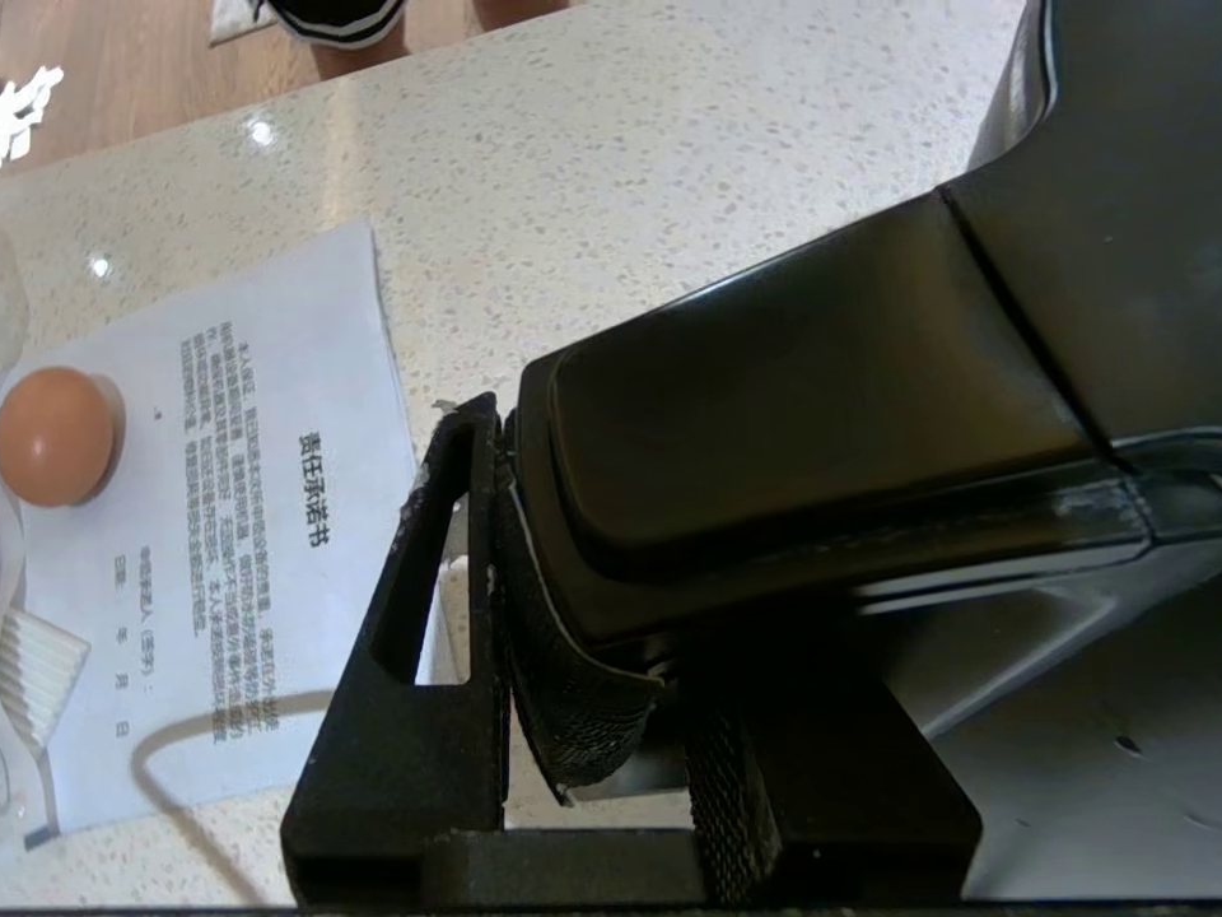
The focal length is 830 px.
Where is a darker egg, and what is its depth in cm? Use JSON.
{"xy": [54, 437], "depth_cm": 32.6}
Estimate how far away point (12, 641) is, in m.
0.34
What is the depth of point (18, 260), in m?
0.42
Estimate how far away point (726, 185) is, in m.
0.30
